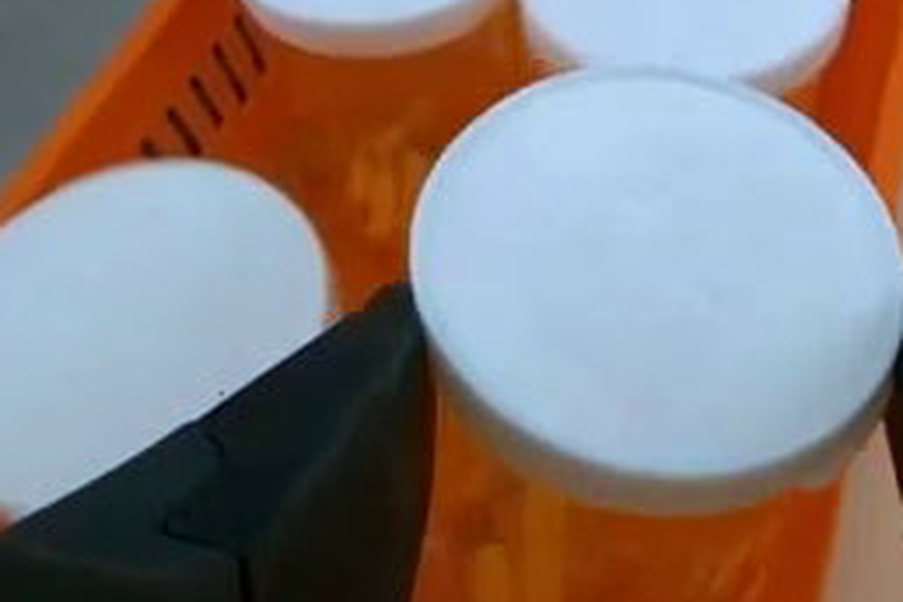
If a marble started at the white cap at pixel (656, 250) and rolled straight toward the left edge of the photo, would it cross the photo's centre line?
yes
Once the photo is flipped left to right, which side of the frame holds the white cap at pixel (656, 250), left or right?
left
